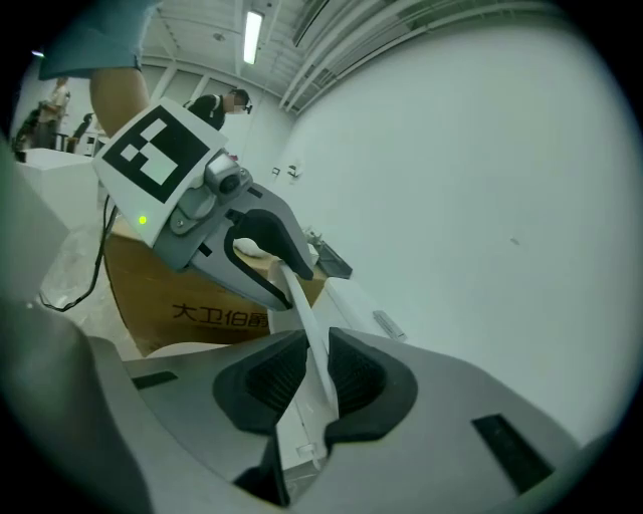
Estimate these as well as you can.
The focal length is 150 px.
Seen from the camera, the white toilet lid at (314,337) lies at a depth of 10.9cm.
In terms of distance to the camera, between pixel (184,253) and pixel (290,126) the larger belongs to pixel (290,126).
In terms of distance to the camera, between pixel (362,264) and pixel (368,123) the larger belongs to pixel (368,123).
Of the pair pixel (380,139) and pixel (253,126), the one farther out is pixel (253,126).
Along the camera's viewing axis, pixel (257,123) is 238.1cm out.
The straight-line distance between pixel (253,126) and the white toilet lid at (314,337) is 373.6cm.
